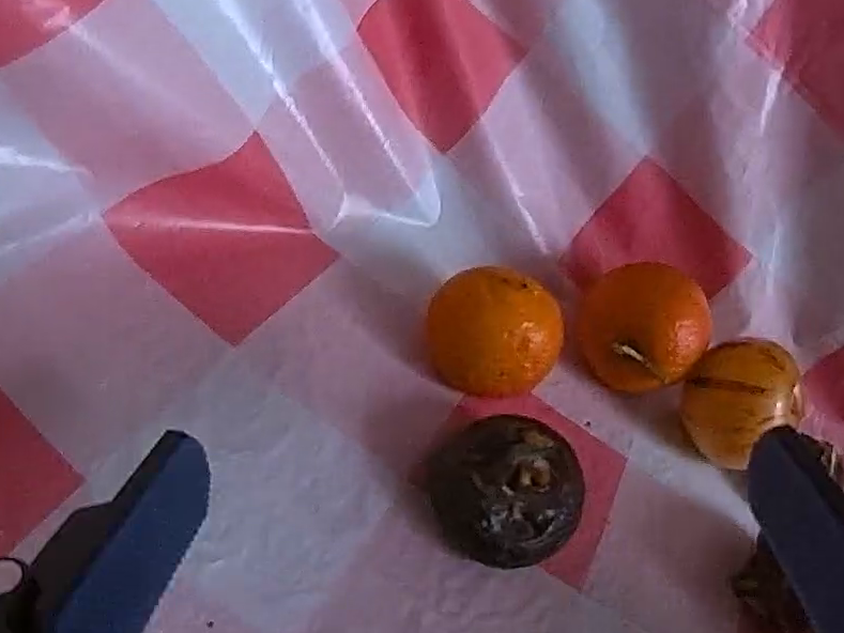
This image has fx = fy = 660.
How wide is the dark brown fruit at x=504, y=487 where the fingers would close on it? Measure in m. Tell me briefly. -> About 0.038 metres.
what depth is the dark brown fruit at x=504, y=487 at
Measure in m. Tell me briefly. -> Looks like 0.151 metres.
